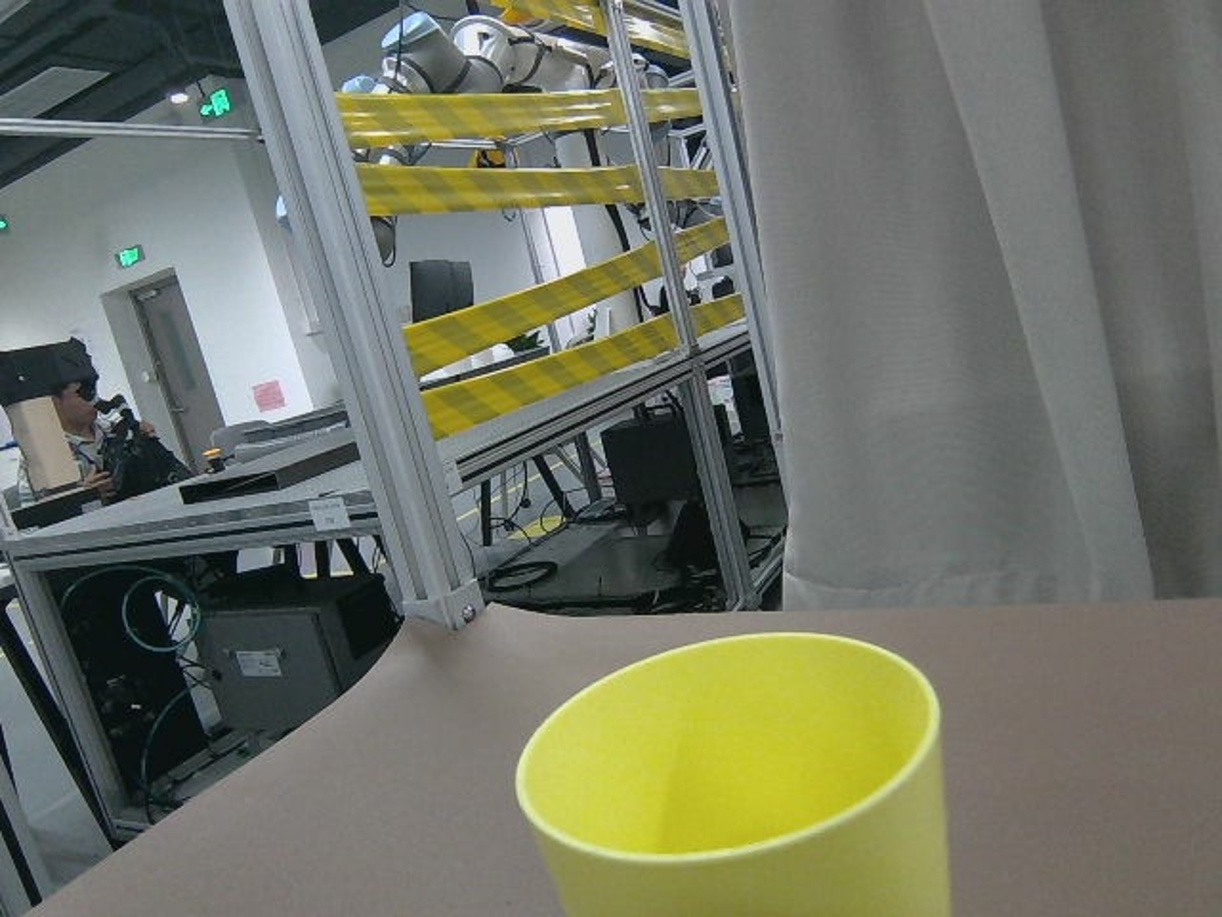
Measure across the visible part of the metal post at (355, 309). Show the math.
Actual span ≈ 3.8 cm
Endpoints: (320, 320), (388, 300)
Span in the image = √((388 − 320)² + (320 − 300)²) = 71 px
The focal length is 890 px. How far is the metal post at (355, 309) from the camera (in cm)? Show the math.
Depth = focal length × actual span / span in the image = 890 × 3.8 / 71 = 47.6 cm
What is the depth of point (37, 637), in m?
1.992
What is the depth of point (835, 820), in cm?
13.0
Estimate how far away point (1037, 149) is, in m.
0.779
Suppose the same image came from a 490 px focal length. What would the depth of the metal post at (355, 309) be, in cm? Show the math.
Depth = focal length × actual span / span in the image = 490 × 3.8 / 71 = 26.2 cm
